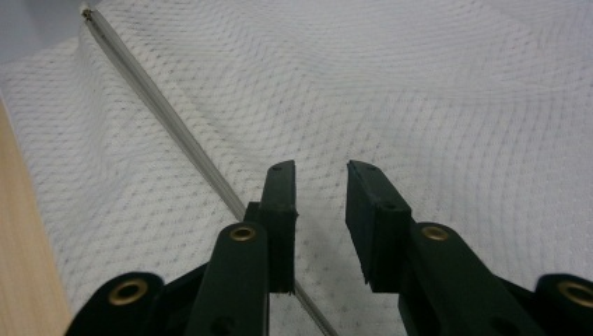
Operator: how far away is the spot near (161, 116) from the camera in this shot
Robot: around 6.9 inches
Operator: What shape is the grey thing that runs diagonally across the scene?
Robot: It is long, thin and straight.
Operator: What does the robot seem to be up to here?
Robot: Possibly handling the fabric or the thin strip
Operator: Between the point at (452, 53) and the point at (334, 198), which is at greater depth?
Robot: the point at (452, 53)
Operator: The point at (390, 24): how much farther than the point at (287, 147)?
Robot: around 1.8 inches
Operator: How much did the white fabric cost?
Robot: Can't tell from the photo
